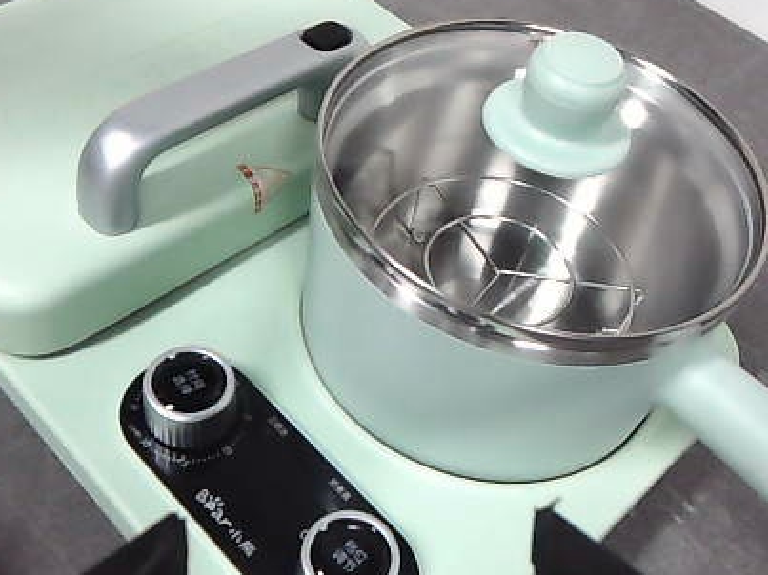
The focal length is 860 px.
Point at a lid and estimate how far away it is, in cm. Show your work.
Pixel: (578, 147)
Endpoints: (321, 142), (767, 242)
Apparent span = √((767 − 321)² + (242 − 142)²) = 457 px
Actual span ≈ 15.5 cm
Depth = focal length × actual span / apparent span = 860 × 15.5 / 457 = 29.2 cm
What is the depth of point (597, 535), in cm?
31.8
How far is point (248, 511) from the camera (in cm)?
30.4
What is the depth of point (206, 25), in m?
0.416
